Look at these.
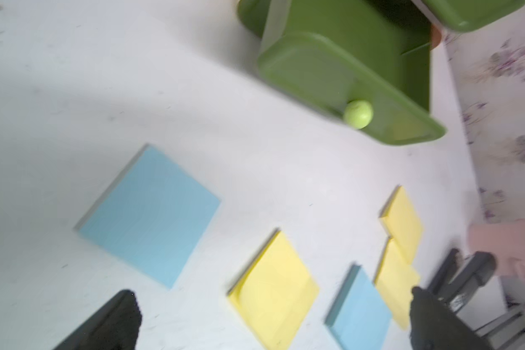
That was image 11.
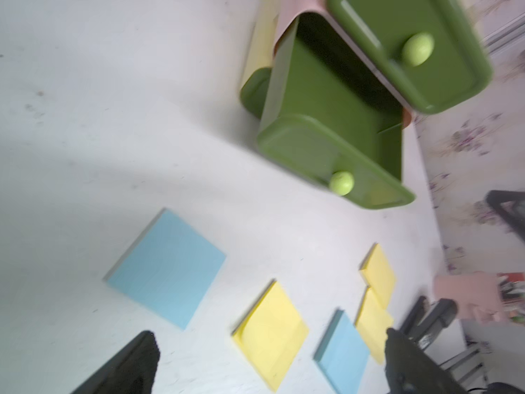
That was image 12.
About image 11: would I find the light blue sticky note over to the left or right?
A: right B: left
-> B
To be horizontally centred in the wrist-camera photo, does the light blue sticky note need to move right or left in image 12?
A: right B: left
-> A
